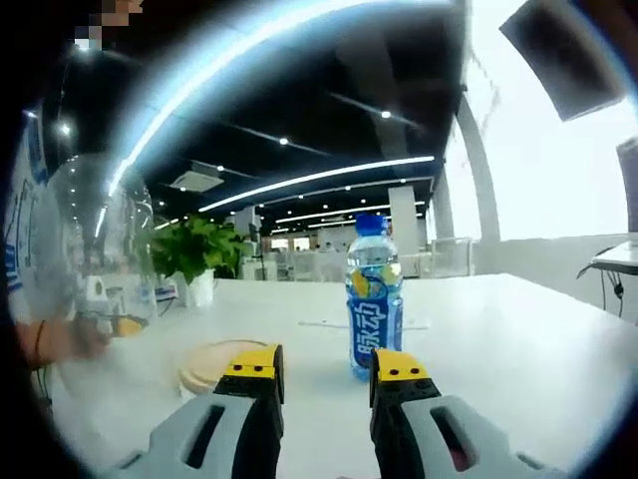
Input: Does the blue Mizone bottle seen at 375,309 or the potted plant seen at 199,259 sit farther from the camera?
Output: the potted plant
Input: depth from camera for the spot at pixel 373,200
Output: 5.34m
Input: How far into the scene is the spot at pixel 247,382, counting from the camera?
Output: 0.06m
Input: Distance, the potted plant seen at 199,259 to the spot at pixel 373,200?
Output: 5.19m
